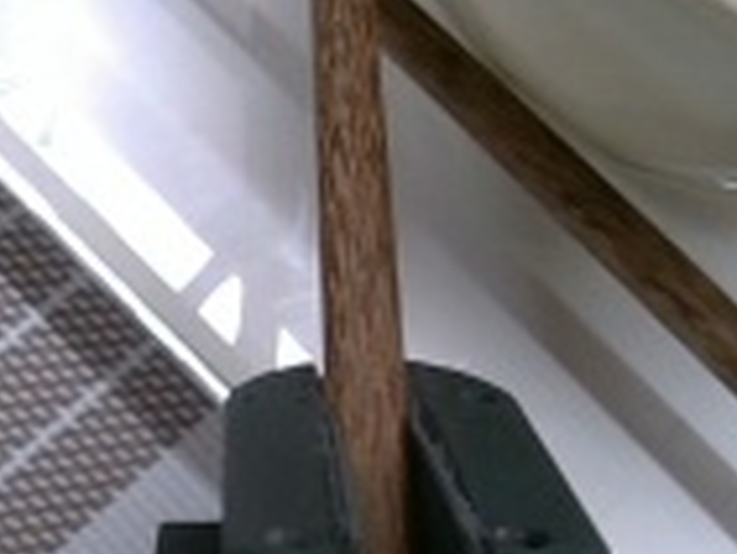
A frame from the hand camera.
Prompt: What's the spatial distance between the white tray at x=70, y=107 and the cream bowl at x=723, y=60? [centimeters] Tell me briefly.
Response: 8.6 centimeters

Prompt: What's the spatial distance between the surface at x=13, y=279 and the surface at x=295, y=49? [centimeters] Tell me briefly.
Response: 5.1 centimeters

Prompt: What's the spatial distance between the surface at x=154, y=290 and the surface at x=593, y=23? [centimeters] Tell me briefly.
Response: 6.5 centimeters

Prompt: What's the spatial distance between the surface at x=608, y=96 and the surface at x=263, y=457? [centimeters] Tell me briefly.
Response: 5.9 centimeters

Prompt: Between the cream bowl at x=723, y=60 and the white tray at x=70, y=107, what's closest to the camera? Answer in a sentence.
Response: The nearer one is the cream bowl.

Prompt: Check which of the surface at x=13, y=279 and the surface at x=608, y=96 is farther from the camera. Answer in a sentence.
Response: That would be the surface at x=13, y=279.

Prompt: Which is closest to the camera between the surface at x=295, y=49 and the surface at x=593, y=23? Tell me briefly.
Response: Going with the surface at x=593, y=23.

